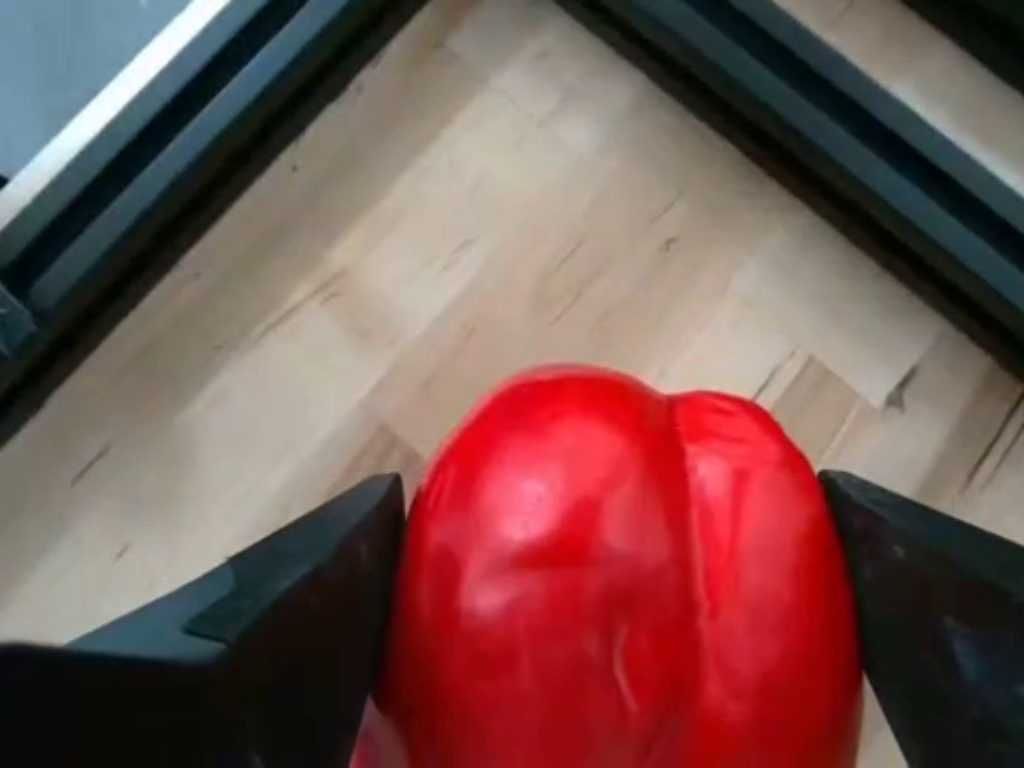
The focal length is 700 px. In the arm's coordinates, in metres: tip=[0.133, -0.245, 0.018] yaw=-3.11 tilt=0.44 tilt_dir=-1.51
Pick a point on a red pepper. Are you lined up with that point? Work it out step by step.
Red pepper: pixel (626, 630)
Going straight down, the gripper lands at: (624, 504)
Gap right in the picture ≈ -0.002 m
Gap up in the picture ≈ -0.013 m
Picture right, in the arm's axes = (cos(yaw), sin(yaw)) = (cos(-3.11), sin(-3.11)) = (-1.000, -0.032)
Picture up, in the arm's axes = (-sin(yaw), cos(yaw)) = (0.032, -1.000)
Move = gap right × picture right + gap up × picture up = -0.002 × (-1.000, -0.032) + (-0.013) × (0.032, -1.000) = (0.002, 0.013) m
New position = tip + move = (0.133, -0.245) + (0.002, 0.013) = (0.135, -0.232) m
Distance to move = √(0.002² + 0.013²) = 0.013 m
Lined up (within 0.02 m)? 0.013 < 0.02, so yes
